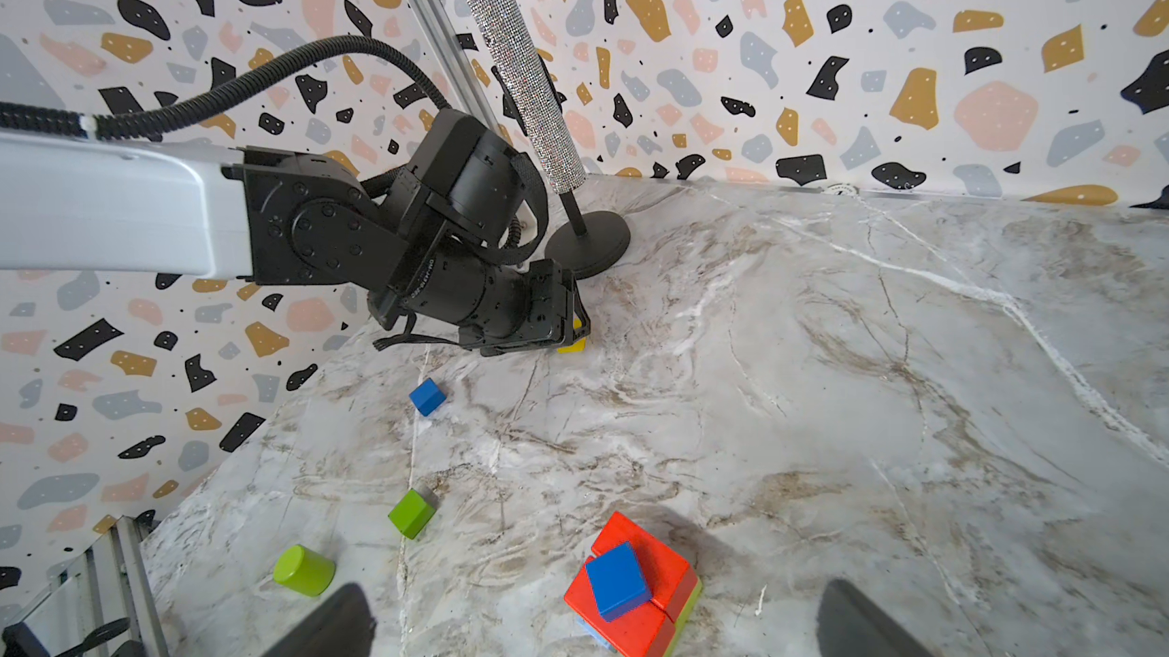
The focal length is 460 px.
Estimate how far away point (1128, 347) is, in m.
0.306
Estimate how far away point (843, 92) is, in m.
0.467
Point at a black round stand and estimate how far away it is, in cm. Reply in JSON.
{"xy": [589, 241], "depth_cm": 57.8}
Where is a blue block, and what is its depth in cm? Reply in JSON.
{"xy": [621, 590], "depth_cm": 26.1}
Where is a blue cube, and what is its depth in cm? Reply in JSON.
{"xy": [426, 397], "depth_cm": 49.6}
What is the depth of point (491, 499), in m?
0.404
